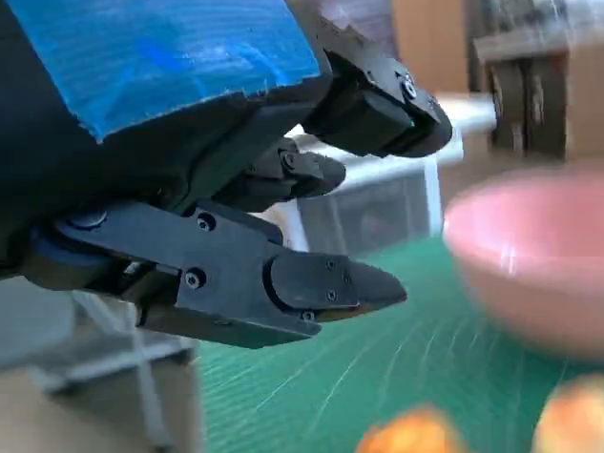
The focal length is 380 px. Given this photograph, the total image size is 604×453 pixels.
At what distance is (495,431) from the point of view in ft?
0.776

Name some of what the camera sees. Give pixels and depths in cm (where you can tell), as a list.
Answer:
- loaf [407, 439]
- bun [574, 421]: 21.5 cm

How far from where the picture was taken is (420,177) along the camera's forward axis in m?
1.316

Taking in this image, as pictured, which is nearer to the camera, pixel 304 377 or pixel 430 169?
pixel 304 377

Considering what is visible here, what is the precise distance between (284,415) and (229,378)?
7.4 centimetres

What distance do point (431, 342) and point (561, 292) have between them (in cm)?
11.9

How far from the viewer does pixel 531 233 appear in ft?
1.169

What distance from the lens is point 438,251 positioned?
0.469 meters

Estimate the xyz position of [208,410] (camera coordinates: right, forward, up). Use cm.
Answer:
(-7.7, 30.6, -15.2)

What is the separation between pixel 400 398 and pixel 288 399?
0.088 m

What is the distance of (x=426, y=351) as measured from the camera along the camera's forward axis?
0.315 meters

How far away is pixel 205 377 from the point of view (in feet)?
1.131

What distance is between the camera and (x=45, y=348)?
1.189 metres

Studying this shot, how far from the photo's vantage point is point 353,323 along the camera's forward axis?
0.371 metres

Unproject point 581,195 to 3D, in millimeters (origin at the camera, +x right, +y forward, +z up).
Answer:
(261, 347, 29)

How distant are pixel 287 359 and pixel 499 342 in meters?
0.182

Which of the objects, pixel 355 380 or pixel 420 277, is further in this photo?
pixel 420 277

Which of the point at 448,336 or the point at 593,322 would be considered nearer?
the point at 593,322
